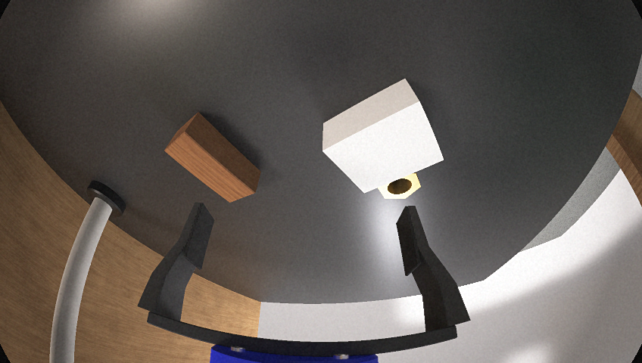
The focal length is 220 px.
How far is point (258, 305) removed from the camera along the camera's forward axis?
3.080 ft

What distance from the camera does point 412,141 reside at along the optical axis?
0.145m

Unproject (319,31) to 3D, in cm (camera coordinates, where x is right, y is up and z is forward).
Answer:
(-0.1, 9.4, 11.9)

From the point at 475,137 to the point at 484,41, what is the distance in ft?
0.308

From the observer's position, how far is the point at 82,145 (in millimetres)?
187

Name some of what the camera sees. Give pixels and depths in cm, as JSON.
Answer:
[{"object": "nut", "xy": [400, 187], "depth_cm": 21.7}, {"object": "block", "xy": [381, 138], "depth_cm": 14.4}]

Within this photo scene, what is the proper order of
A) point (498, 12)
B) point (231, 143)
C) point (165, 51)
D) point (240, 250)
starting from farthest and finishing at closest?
1. point (240, 250)
2. point (231, 143)
3. point (165, 51)
4. point (498, 12)

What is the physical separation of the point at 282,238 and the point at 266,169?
164mm

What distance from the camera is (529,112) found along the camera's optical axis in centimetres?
14.3

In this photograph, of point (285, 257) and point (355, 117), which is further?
point (285, 257)

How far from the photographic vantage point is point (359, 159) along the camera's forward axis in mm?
160

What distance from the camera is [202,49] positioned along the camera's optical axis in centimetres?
12.4

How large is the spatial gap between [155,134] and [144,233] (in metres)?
0.366

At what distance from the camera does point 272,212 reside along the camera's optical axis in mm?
284

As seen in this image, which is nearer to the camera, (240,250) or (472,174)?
(472,174)

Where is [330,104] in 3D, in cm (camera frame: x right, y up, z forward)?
(0.7, 5.8, 16.3)

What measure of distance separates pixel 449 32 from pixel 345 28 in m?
0.071

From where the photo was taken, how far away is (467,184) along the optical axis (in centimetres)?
23.0
